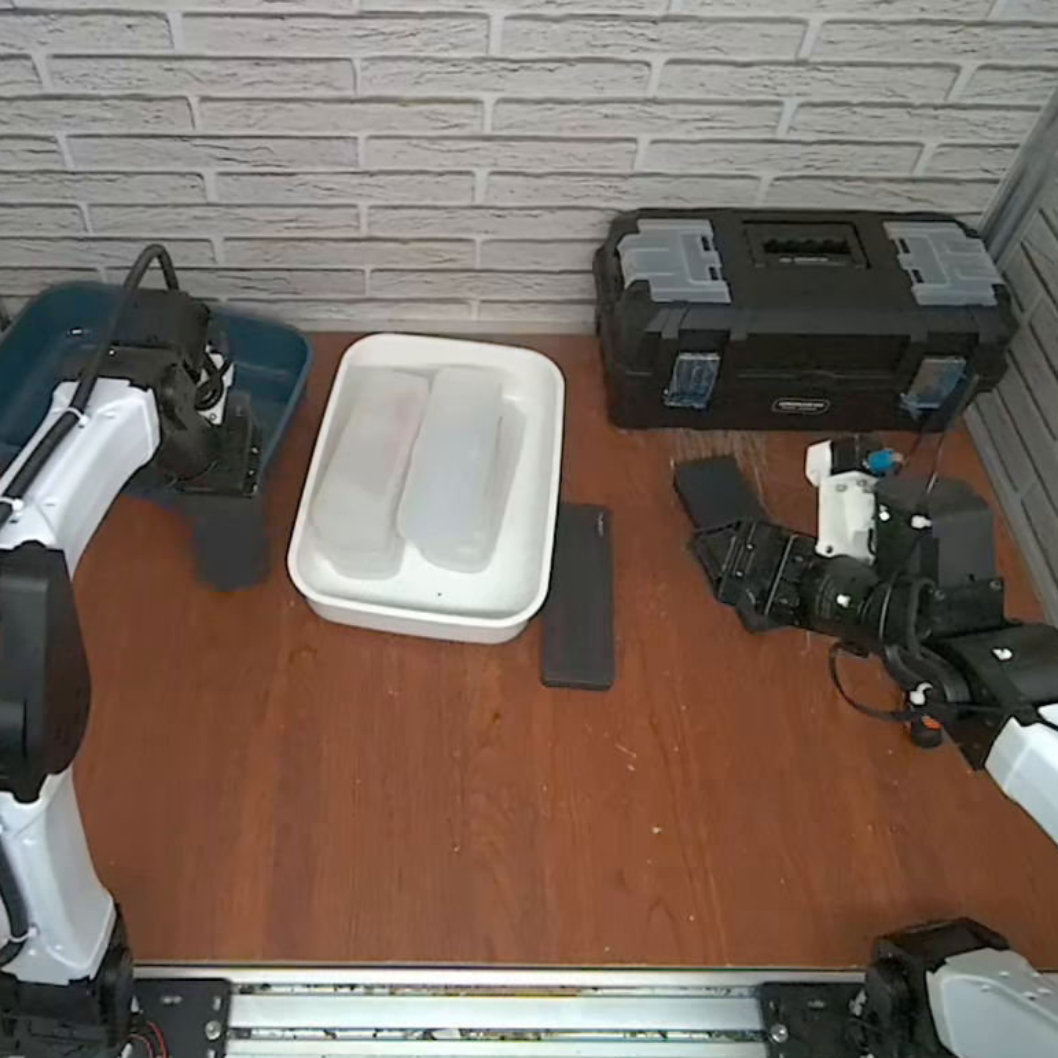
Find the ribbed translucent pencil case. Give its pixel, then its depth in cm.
(460, 509), 97.1 cm
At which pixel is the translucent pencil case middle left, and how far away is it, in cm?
(367, 465), 99.5 cm
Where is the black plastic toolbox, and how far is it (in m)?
(708, 319), 1.012 m
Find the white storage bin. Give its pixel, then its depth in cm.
(502, 599), 98.0 cm
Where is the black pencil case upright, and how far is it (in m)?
(577, 625), 0.959 m
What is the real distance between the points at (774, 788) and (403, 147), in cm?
73.9
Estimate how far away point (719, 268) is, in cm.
104.9
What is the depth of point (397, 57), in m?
1.007
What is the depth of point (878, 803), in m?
0.875
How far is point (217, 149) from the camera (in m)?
1.088
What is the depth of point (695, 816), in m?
0.868
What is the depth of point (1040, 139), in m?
1.047
